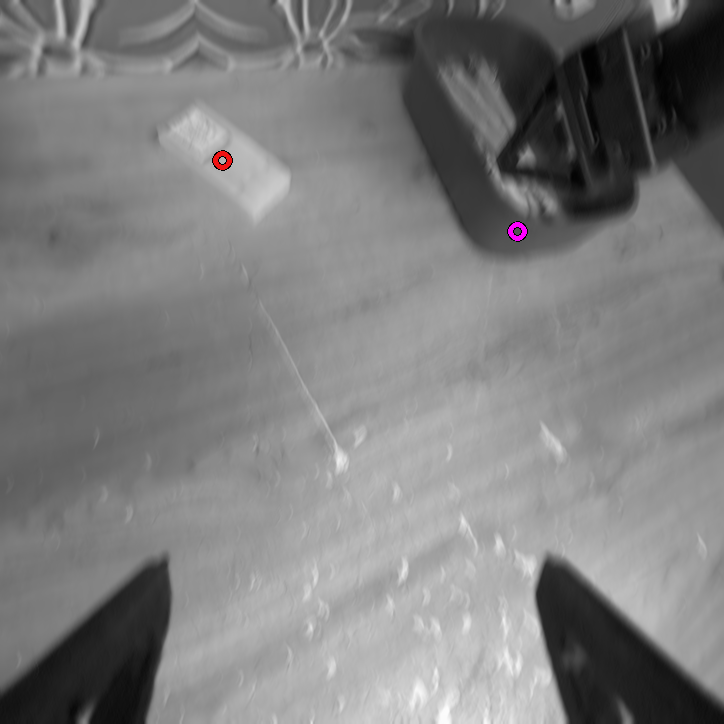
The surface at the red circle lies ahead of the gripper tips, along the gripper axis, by 288mm.
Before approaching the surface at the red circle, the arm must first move 100mm left and 69mm up.
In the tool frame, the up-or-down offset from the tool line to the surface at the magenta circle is 19mm up.
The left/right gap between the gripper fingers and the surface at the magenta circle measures 139mm right.
